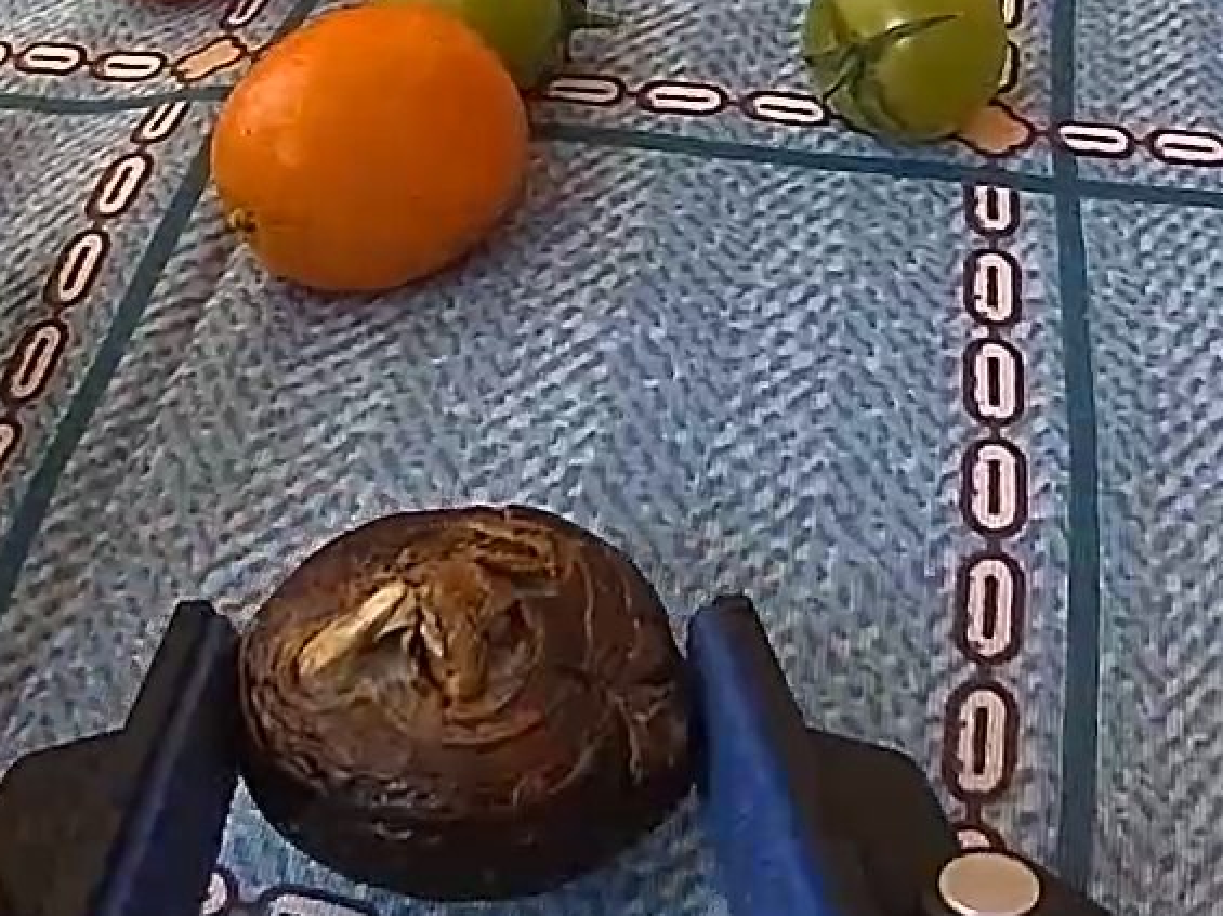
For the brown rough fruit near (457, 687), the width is 3.7 cm.
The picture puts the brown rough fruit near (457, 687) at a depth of 10.4 cm.
